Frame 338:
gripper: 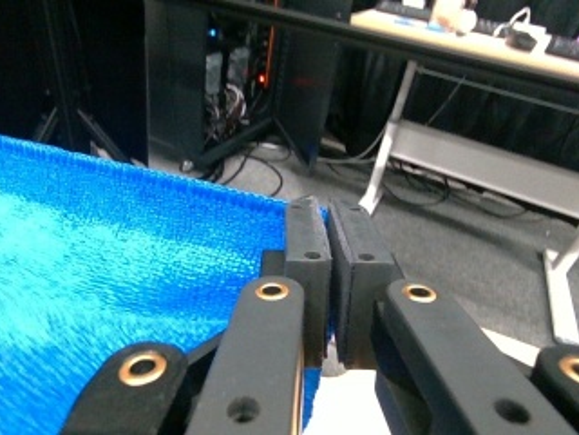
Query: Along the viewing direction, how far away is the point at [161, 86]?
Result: 1.40 m.
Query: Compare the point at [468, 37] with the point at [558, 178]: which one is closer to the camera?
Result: The point at [468, 37].
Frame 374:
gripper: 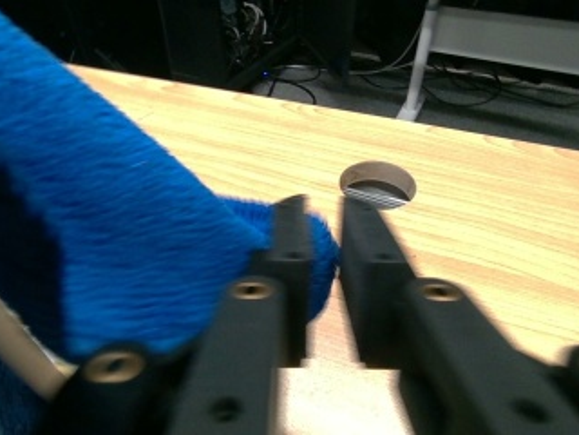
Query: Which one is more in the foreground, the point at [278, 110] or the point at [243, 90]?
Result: The point at [278, 110].
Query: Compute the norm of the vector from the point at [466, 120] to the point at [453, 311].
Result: 1.62 m.
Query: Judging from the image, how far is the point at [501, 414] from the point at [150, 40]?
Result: 1.59 m.
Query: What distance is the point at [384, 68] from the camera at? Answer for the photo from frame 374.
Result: 1.76 m.
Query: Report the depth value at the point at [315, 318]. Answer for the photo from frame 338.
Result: 0.08 m.
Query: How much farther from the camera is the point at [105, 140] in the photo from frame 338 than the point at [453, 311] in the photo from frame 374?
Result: 1.36 m.
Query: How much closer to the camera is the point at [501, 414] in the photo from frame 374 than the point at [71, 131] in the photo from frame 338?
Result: 1.32 m.
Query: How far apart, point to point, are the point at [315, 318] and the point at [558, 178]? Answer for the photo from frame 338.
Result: 1.54 m.
